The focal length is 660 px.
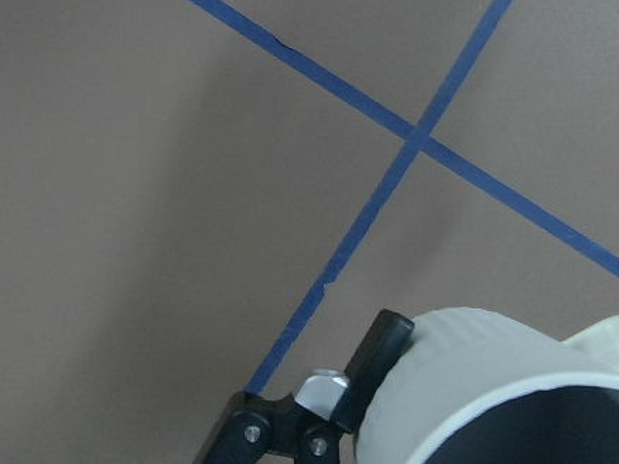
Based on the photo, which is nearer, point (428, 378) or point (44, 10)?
point (428, 378)

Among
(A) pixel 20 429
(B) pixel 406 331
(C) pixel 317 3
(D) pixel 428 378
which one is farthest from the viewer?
(A) pixel 20 429

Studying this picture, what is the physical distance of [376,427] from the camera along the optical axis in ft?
0.59

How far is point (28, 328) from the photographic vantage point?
399 millimetres

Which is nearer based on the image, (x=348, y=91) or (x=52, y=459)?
(x=348, y=91)

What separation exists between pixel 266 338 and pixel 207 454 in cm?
21.0

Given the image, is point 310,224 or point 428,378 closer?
point 428,378

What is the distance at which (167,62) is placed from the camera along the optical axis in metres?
0.38

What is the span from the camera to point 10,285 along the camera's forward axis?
0.40 metres

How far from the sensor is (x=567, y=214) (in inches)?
15.19

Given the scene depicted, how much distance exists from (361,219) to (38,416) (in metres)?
0.23

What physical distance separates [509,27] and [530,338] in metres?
0.25

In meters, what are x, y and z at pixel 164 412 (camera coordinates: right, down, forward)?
(-0.087, 0.108, 0.403)

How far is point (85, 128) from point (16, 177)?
0.165 feet

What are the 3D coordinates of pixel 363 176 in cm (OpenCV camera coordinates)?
(3.2, -3.3, 38.5)

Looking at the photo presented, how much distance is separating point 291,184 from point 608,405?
0.23 meters

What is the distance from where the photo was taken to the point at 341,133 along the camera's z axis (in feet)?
1.26

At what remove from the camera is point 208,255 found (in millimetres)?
392

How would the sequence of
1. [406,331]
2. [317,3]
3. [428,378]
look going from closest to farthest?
1. [428,378]
2. [406,331]
3. [317,3]

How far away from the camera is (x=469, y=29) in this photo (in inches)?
14.75

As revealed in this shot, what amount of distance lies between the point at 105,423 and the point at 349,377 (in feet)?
0.85

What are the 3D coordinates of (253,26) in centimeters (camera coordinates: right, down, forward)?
(-3.2, -11.9, 37.7)

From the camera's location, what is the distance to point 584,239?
387 mm
